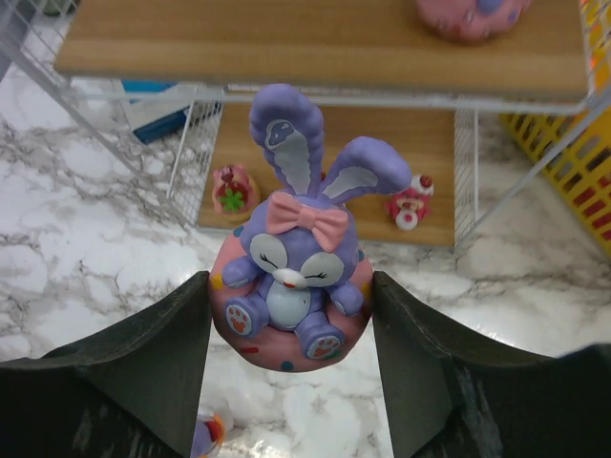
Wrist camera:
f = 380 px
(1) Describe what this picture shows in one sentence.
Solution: A gripper holds a purple bunny figure in front of a white wire rack with wooden boards, above a marble-patterned surface.
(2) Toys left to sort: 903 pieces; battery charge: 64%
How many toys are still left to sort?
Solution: There are 903 toys left to sort.
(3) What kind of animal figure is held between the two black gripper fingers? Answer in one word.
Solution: Bunny
(4) Compare the purple bunny toy at column 294, row 258 with the spot at pixel column 52, row 233: which one is closer to the camera? Reply in plain English.
Solution: Closer: the purple bunny toy at column 294, row 258
(5) I'm wondering how far the spot at pixel column 431, row 429 is from the spot at pixel column 582, row 223. Reply in plain English.
Solution: Best guess: 0.43 meters.
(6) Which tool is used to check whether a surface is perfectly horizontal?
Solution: A spirit level
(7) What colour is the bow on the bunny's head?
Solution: The bow is pink.
(8) Find the real distance, not the image one, between the purple bunny toy at column 294, row 258 and the spot at pixel column 332, row 359. Reply in plain English.
Solution: 0.04 meters
